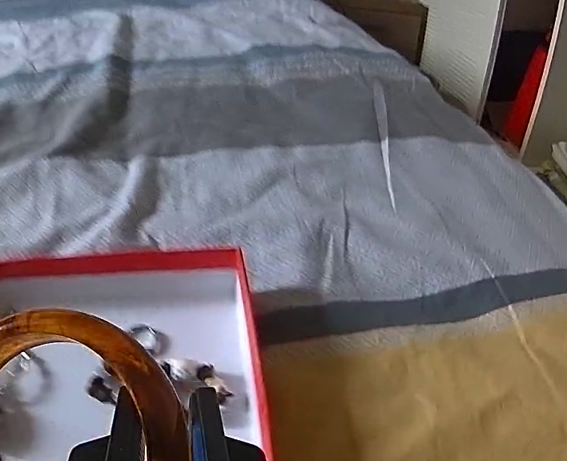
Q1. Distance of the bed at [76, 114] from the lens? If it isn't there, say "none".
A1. 44.9 centimetres

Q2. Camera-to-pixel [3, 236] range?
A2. 31.1 centimetres

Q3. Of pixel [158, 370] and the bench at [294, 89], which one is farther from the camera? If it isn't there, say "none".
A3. none

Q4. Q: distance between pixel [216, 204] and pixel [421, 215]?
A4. 15.6 centimetres

